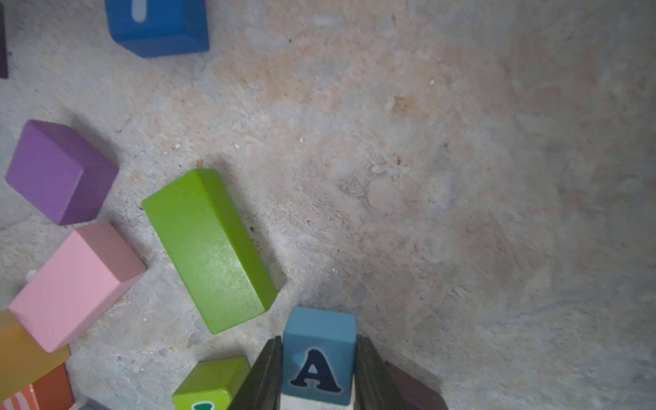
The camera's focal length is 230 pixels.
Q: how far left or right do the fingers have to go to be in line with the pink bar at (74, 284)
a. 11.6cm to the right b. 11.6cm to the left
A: b.
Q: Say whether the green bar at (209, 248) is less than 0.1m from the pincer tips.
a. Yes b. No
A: a.
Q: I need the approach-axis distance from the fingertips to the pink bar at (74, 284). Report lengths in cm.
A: 2.0cm
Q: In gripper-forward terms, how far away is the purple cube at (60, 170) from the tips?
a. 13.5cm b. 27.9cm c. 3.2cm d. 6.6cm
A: c.
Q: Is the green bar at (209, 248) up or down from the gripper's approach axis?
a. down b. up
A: b.
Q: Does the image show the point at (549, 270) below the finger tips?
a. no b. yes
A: a.
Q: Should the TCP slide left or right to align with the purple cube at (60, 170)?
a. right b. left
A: b.
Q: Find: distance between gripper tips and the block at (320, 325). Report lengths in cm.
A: 1.2cm
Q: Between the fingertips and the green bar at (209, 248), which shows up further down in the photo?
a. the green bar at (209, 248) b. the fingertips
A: b.
